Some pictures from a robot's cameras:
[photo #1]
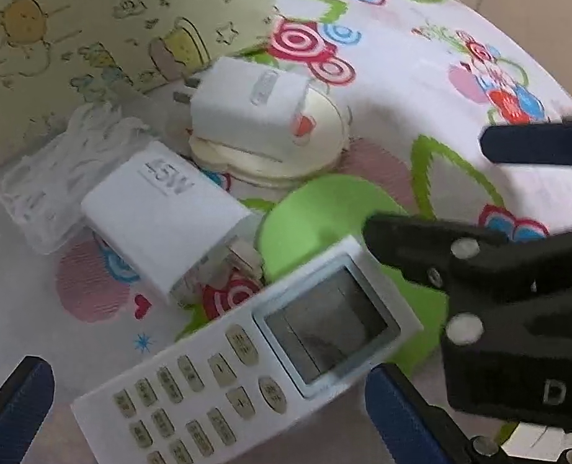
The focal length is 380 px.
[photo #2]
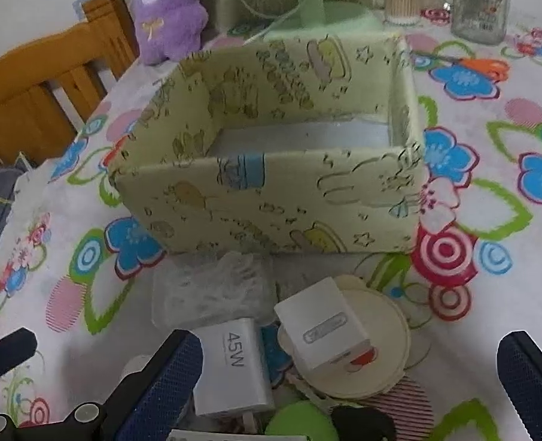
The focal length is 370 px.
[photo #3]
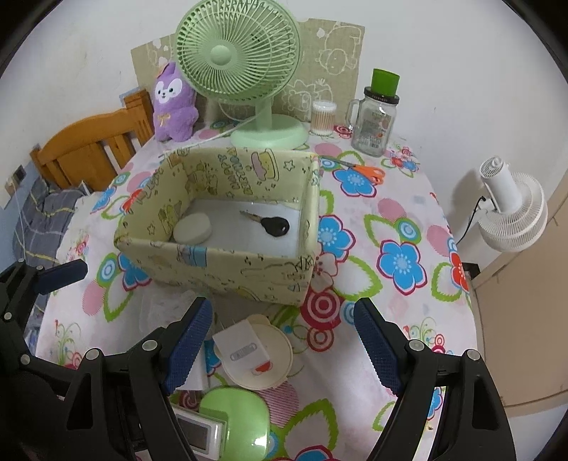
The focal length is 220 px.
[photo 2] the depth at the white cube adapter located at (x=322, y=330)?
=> 7.7 inches
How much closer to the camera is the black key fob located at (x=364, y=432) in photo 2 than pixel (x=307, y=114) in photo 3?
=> 12.6 inches
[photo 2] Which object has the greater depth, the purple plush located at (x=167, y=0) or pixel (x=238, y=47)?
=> The purple plush located at (x=167, y=0)
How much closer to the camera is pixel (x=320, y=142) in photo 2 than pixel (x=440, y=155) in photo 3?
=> 7.1 inches
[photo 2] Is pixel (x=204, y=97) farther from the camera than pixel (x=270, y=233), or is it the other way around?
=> Pixel (x=204, y=97)
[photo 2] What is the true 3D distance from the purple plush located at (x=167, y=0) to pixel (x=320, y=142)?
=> 14.6 inches
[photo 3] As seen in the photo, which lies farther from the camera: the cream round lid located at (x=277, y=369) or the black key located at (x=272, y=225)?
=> The black key
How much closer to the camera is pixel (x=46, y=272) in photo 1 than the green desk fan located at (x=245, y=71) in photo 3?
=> 3.8 inches
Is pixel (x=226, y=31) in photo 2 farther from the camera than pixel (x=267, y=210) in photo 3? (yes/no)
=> Yes
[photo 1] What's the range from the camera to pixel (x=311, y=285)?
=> 5.1 inches
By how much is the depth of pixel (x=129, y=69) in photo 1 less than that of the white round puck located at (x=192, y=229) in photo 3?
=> 3.7 inches
